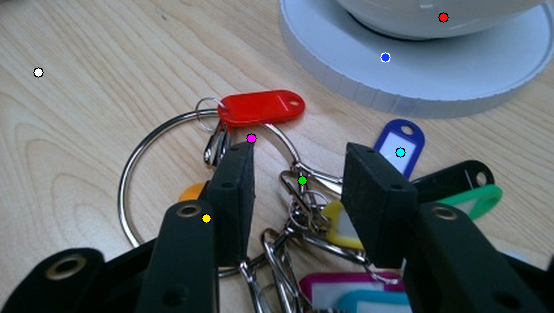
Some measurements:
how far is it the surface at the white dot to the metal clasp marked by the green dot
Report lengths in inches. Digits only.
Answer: 6.8
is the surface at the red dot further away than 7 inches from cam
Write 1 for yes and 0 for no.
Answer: 0
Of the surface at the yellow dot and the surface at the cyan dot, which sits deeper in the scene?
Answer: surface at the cyan dot
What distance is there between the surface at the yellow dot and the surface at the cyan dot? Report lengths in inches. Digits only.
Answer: 4.3
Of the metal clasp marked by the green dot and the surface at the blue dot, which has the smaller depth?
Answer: metal clasp marked by the green dot
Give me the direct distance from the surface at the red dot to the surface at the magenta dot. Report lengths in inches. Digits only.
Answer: 4.1
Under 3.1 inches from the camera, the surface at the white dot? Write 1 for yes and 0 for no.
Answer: 0
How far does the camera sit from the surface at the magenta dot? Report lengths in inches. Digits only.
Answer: 5.8
